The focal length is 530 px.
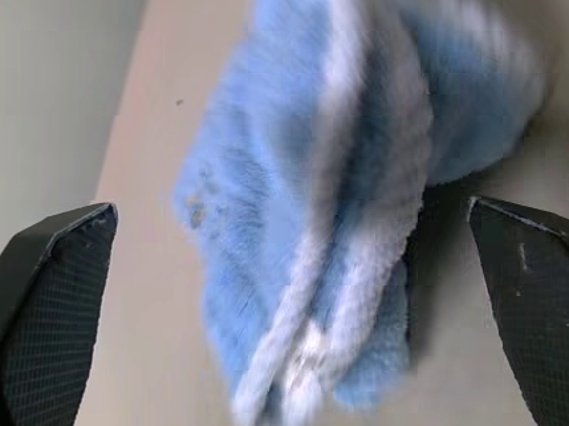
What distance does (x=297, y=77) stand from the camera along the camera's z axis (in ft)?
0.40

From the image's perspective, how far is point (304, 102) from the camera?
0.382 ft

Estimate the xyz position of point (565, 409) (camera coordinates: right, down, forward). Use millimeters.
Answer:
(39, 27, 79)

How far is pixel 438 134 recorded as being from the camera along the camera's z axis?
0.12m

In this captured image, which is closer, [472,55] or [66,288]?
[66,288]

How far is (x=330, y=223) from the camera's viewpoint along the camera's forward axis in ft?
0.37

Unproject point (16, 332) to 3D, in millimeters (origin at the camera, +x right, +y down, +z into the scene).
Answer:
(-32, 14, 60)

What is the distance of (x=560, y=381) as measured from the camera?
7.9cm

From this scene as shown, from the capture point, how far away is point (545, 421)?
83mm

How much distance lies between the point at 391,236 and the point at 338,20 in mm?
46

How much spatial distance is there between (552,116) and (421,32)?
3.9cm

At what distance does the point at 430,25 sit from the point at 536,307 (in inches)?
2.55

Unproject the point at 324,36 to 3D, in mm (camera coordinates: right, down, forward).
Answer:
(9, -38, 113)

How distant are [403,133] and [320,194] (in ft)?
0.07

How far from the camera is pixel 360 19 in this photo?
10.6 cm

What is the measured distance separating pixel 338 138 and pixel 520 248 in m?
0.04

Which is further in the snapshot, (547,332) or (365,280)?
(365,280)

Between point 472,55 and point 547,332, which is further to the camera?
point 472,55

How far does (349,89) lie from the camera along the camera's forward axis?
0.346 feet

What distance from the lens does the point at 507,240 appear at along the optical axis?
0.304 ft
